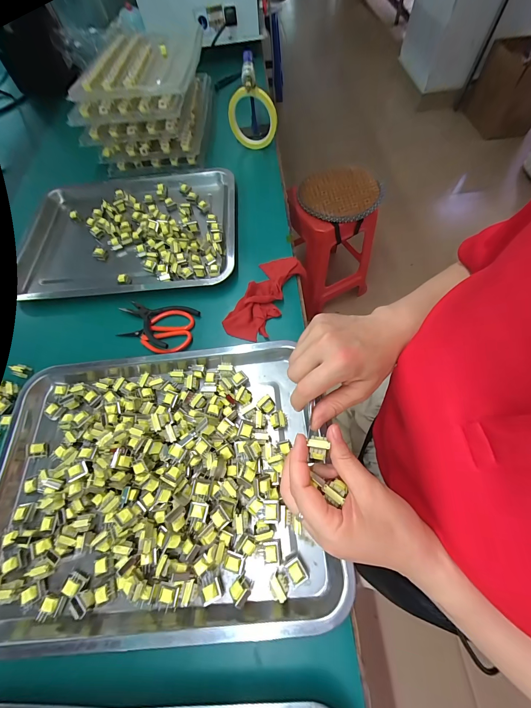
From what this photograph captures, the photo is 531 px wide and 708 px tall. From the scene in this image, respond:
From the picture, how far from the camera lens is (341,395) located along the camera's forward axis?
24.6 centimetres

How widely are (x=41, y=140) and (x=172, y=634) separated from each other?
1.18 meters

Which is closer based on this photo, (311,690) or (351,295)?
(311,690)

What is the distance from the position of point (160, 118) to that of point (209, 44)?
467mm

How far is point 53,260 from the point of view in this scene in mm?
490

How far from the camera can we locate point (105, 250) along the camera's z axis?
0.47 m

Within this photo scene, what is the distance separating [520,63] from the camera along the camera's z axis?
1382mm

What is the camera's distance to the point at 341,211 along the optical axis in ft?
2.90

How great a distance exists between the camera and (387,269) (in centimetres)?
152.7

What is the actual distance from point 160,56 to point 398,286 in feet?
4.77

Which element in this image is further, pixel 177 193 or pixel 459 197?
pixel 459 197

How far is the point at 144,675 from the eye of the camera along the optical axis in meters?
0.26

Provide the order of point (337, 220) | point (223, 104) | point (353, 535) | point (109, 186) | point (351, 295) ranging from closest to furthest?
point (353, 535), point (109, 186), point (223, 104), point (337, 220), point (351, 295)

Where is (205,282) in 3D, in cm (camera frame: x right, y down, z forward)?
(-9.1, -10.9, 41.4)

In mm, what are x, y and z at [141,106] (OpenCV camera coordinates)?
(-222, -444, 484)

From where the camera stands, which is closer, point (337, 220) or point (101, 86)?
point (101, 86)

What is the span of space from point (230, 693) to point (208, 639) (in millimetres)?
62

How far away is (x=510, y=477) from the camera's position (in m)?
0.16

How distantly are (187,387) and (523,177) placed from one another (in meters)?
1.95

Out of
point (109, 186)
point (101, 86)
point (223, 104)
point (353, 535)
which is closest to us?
point (353, 535)

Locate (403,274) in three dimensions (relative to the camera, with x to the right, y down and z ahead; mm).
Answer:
(794, -457, 1557)

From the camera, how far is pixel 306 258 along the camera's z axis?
3.501 ft

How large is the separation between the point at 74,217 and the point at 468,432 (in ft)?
2.19
